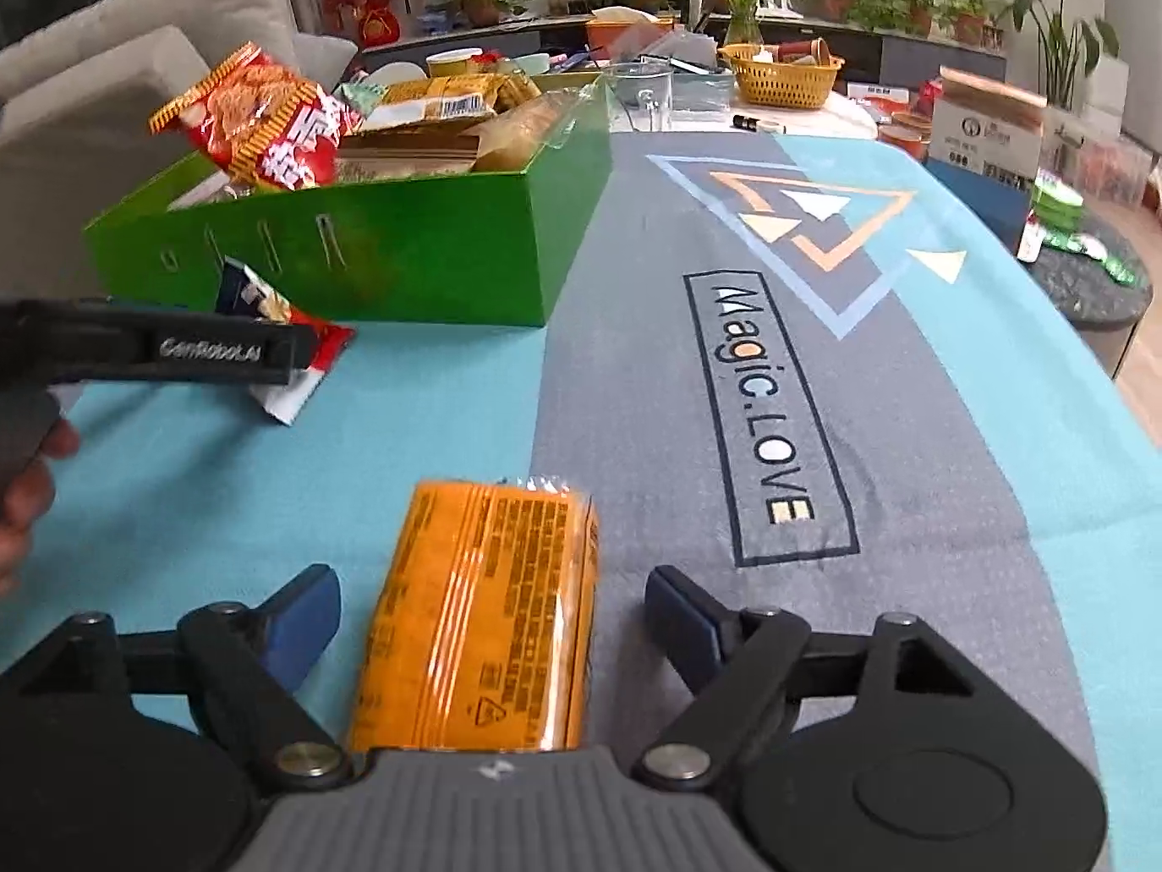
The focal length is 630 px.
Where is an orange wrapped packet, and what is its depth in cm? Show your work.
Location: (486, 618)
Endpoints: (375, 608), (590, 631)
Size in the image = sqrt((590 - 375)^2 + (631 - 608)^2) = 216 px
True size ≈ 4.1 cm
Depth = focal length * true size / size in the image = 630 * 4.1 / 216 = 12.0 cm
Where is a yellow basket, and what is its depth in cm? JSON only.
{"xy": [782, 73], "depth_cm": 73.9}
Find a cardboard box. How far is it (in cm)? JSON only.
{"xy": [994, 119], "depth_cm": 44.6}
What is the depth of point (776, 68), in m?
0.735
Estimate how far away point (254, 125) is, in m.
0.286
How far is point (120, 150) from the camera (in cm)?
46.4
